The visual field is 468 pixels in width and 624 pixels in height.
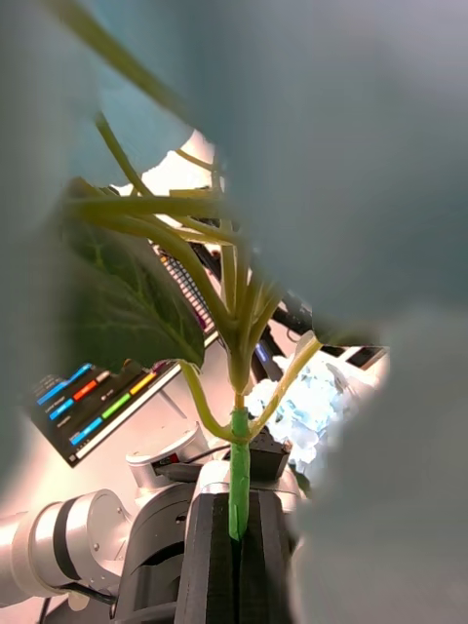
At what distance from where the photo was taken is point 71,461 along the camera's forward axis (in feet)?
5.46

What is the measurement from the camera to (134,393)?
187.9 cm

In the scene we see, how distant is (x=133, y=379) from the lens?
1.90 m

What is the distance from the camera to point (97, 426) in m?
1.75

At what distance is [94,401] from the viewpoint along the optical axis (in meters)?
1.78

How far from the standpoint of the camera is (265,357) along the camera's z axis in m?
1.08
